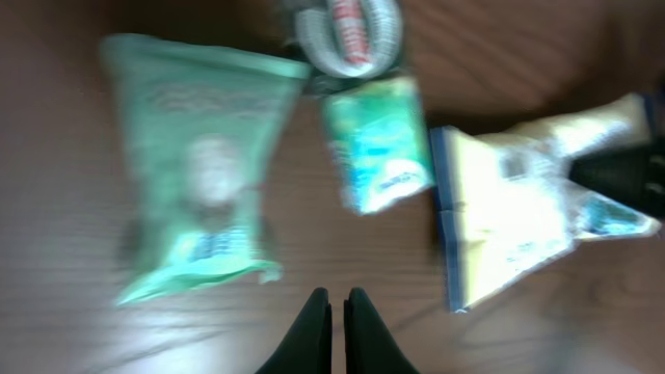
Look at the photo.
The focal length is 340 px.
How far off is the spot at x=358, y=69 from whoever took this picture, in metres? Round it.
0.18m
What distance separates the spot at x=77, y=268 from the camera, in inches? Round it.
6in
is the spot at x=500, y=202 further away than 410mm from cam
no
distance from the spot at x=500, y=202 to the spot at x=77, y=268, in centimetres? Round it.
27cm
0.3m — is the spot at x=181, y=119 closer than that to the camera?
yes
